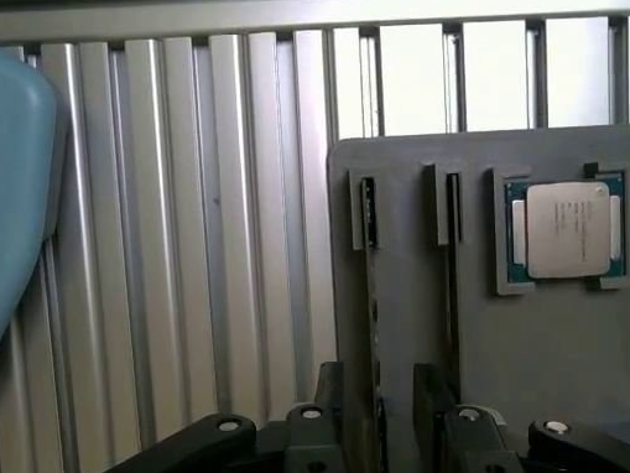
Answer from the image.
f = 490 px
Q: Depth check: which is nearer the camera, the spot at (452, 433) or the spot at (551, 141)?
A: spot at (452, 433)
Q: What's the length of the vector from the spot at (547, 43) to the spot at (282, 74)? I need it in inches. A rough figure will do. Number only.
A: 5
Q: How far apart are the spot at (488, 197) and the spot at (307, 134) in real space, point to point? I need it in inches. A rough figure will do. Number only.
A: 4
